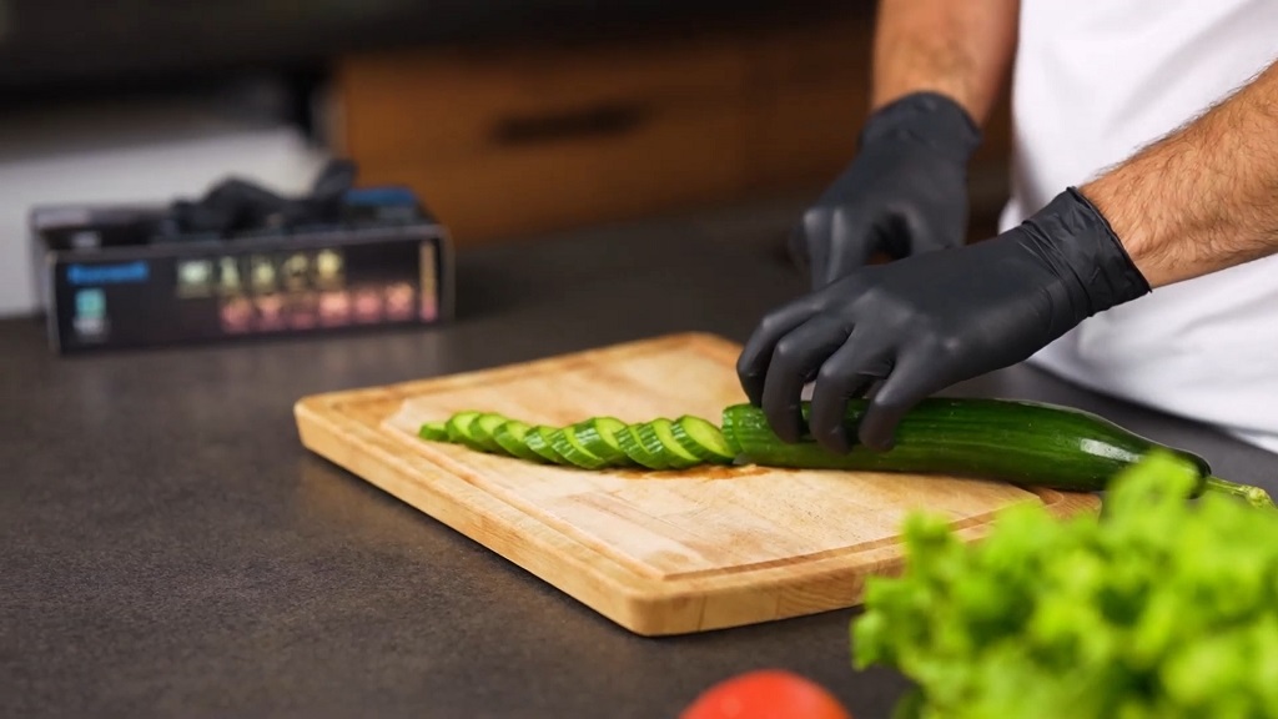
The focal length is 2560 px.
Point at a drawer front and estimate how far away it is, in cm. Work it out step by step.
Location: (523, 96)
Opposite edges: (347, 115), (741, 73)
Size in pixels = sqrt((741 - 347)**2 + (115 - 73)**2) = 396 px
Real size ~ 32.9 cm
Depth = focal length * real size / size in pixels = 2560 * 32.9 / 396 = 212.7 cm
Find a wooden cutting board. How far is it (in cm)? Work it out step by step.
Location: (647, 513)
Opposite edges: (302, 423), (1095, 507)
Size in pixels = sqrt((1095 - 302)**2 + (507 - 423)**2) = 797 px
Real size ~ 39.8 cm
Depth = focal length * real size / size in pixels = 2560 * 39.8 / 797 = 127.8 cm
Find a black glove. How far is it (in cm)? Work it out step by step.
Location: (934, 322)
Opposite edges: (749, 396), (1121, 246)
Size in pixels = sqrt((1121 - 749)**2 + (396 - 246)**2) = 401 px
Real size ~ 20.1 cm
Depth = focal length * real size / size in pixels = 2560 * 20.1 / 401 = 128.3 cm
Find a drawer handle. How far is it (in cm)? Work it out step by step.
Location: (570, 124)
Opposite edges: (493, 135), (647, 114)
Size in pixels = sqrt((647 - 493)**2 + (135 - 114)**2) = 155 px
Real size ~ 13.1 cm
Depth = focal length * real size / size in pixels = 2560 * 13.1 / 155 = 216.4 cm
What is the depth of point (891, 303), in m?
1.273
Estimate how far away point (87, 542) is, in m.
1.283
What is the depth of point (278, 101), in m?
2.036
